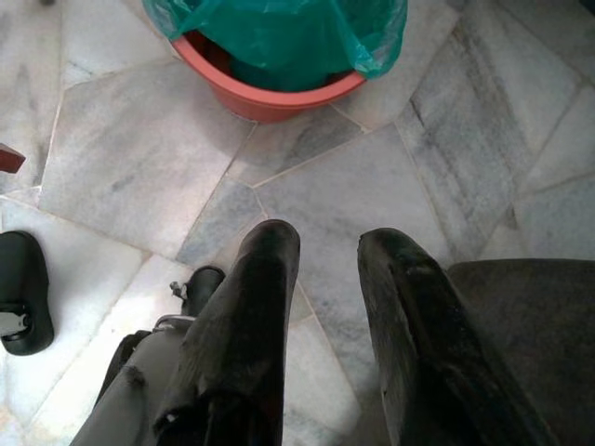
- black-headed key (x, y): black-headed key not visible
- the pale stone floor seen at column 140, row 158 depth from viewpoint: 61.5 centimetres
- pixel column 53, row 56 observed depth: 59.3 centimetres
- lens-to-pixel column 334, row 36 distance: 39.6 centimetres
